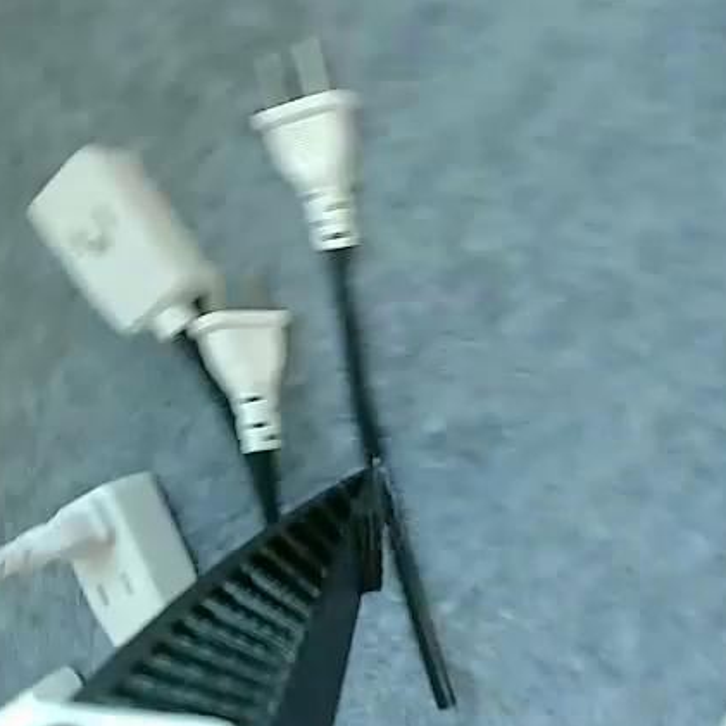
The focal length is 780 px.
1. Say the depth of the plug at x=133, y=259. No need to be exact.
22 cm.
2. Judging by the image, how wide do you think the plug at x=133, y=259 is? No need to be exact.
3 cm.
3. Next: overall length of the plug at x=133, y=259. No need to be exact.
6 cm.
